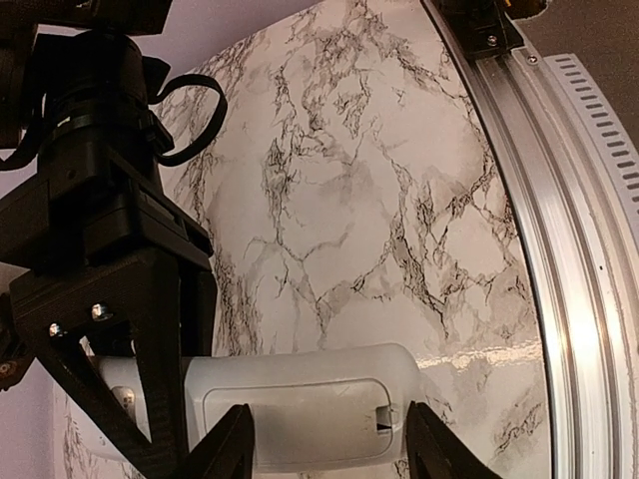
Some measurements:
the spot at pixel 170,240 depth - 10.6 centimetres.
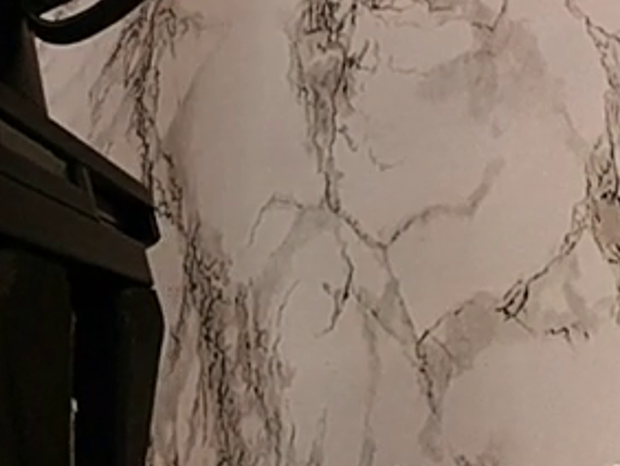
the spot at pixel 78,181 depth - 12.7 centimetres.
